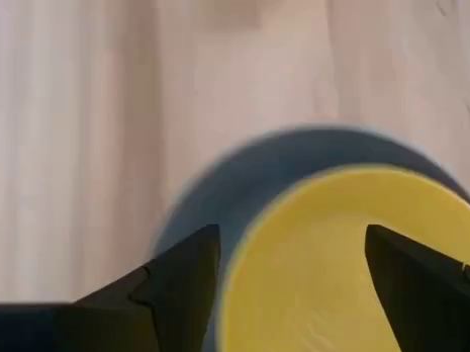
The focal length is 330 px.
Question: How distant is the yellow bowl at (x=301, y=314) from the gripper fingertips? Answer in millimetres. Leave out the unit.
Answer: 43

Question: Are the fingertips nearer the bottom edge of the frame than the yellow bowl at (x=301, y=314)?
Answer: no

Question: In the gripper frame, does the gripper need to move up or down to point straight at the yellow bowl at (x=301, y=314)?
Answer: down

